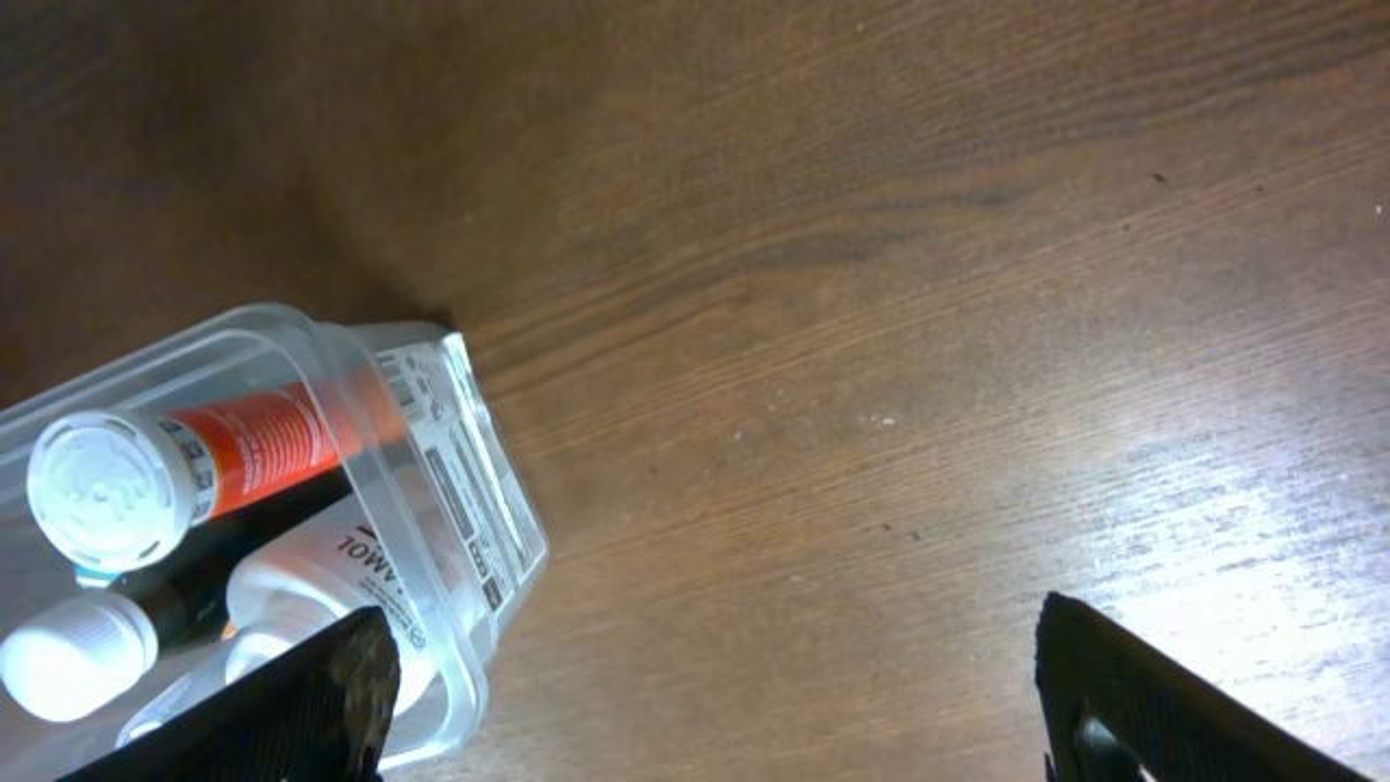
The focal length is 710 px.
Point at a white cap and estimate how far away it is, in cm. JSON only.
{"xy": [79, 652], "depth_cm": 18.6}
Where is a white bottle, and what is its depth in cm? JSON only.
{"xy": [320, 574], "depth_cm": 19.4}
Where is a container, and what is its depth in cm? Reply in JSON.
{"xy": [437, 487], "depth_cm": 21.0}
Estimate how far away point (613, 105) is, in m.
0.253
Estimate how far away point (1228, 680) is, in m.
0.259
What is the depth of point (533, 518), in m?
0.276
